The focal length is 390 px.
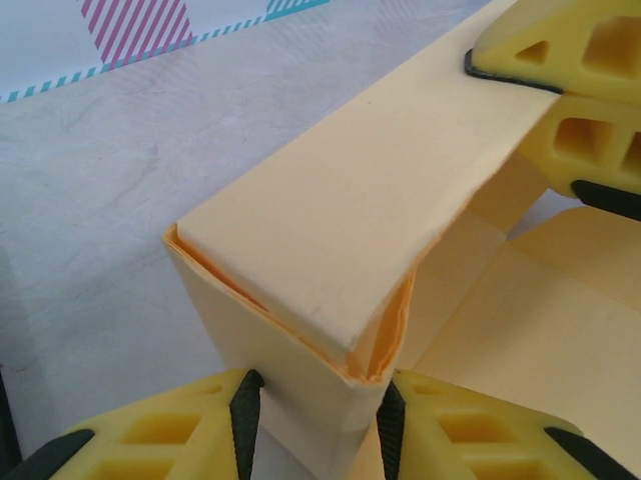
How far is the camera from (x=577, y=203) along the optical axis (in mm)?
224

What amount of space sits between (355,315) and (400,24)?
1.320ft

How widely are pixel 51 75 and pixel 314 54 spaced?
22.1cm

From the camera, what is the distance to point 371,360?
61 millimetres

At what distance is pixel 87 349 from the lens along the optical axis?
0.544 feet

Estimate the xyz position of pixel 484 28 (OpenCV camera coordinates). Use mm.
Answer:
(45, -57, 103)

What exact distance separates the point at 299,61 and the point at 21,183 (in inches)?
8.75

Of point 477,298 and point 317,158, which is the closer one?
point 317,158

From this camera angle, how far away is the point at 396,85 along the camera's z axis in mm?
88

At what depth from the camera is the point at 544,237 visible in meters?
0.20

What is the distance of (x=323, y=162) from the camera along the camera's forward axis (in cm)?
7.2

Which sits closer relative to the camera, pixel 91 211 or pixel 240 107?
pixel 91 211

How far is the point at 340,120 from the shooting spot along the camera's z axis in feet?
0.26

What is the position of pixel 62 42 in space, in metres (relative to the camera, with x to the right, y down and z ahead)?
(-0.204, -0.161, 0.314)

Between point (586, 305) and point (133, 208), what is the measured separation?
9.29 inches

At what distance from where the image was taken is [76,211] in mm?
217

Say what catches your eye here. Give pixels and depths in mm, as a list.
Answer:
- paper box (341, 230): 62 mm

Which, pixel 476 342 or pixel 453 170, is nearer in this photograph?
pixel 453 170
